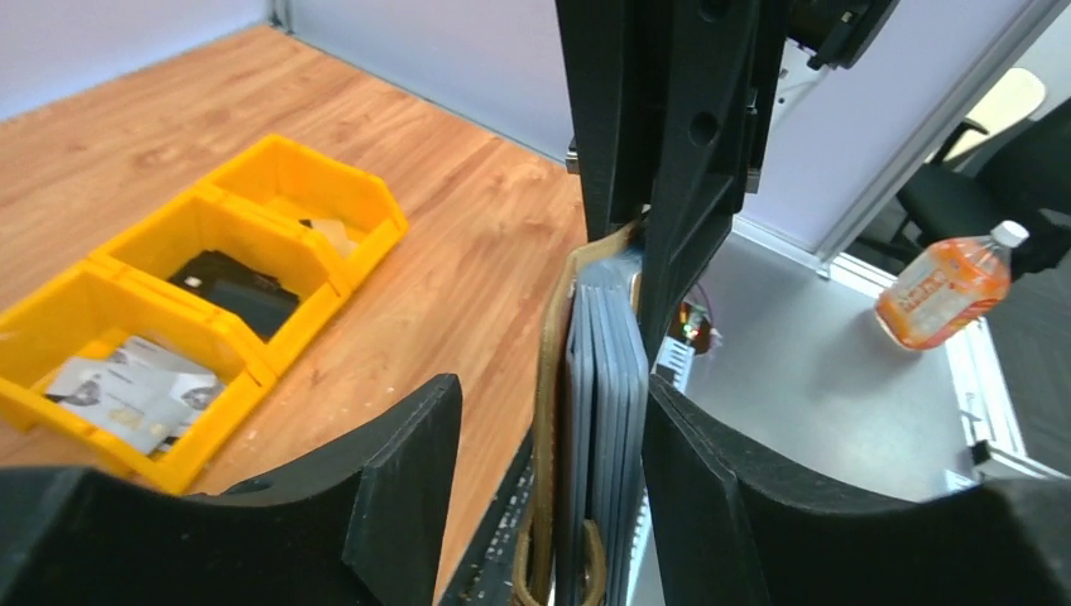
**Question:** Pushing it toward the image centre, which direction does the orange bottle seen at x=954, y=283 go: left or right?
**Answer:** left

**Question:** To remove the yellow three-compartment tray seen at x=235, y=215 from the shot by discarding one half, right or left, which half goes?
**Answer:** left

